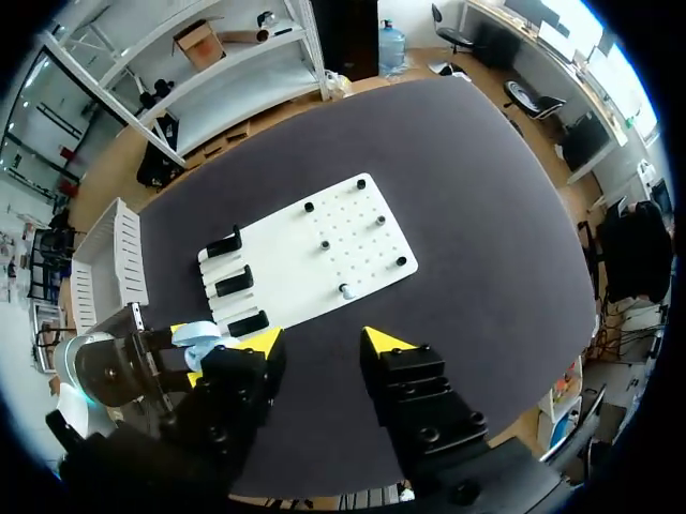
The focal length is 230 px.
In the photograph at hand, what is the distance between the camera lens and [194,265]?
13.06 inches

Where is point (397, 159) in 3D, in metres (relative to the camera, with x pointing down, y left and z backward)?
(-0.142, -0.105, -0.324)

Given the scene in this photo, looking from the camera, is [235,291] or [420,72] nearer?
[235,291]

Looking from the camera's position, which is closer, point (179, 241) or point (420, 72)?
point (179, 241)

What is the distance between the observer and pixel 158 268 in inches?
13.53

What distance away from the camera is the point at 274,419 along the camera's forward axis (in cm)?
26.0

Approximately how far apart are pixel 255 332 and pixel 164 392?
0.152m

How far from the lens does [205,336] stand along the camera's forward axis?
140mm

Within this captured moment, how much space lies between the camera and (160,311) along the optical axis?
32.3 centimetres

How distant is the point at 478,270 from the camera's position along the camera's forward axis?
27.0 centimetres

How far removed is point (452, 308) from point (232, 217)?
14.00 inches

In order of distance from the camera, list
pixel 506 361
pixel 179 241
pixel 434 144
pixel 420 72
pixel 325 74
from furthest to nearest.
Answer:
pixel 420 72 → pixel 325 74 → pixel 179 241 → pixel 434 144 → pixel 506 361

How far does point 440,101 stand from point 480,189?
210mm

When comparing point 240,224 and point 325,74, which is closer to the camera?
point 240,224

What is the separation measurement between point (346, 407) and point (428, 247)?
0.808 ft

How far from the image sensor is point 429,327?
0.264m

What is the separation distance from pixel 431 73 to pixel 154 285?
83.04 inches

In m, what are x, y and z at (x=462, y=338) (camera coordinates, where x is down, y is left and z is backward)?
(0.121, -0.180, -0.253)

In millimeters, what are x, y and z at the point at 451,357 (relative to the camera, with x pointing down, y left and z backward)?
(145, -165, -249)

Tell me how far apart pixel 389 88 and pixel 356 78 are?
1359mm

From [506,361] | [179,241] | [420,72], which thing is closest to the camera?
[506,361]

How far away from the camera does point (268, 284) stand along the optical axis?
30.0 cm

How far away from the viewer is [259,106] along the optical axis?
3.927ft
